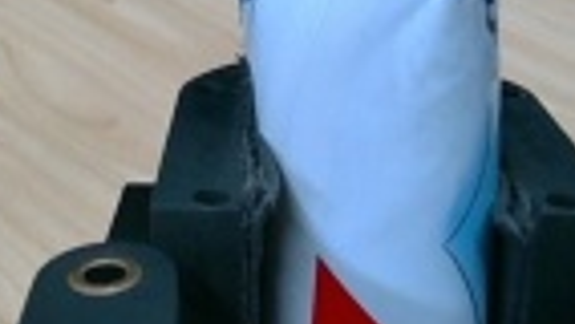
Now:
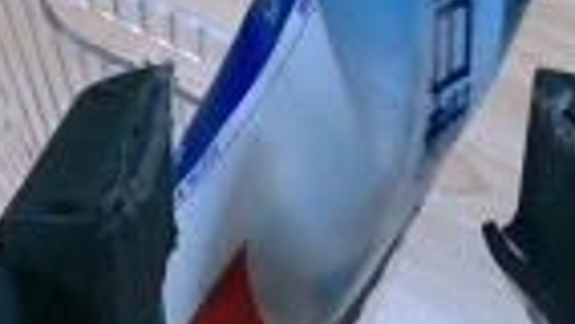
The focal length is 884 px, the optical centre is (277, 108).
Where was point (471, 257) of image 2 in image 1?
out of view
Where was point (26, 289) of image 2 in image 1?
on the gripper
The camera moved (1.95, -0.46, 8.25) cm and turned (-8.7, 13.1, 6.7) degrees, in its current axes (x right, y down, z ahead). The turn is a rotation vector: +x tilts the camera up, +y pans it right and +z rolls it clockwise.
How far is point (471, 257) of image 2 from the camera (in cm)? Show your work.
Match in image 1: out of view, so can't triangulate
Depth ≈ 24.6 cm
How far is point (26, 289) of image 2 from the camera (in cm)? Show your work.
Match in image 1: it moves with the camera, so can't triangulate
Depth ≈ 7.3 cm
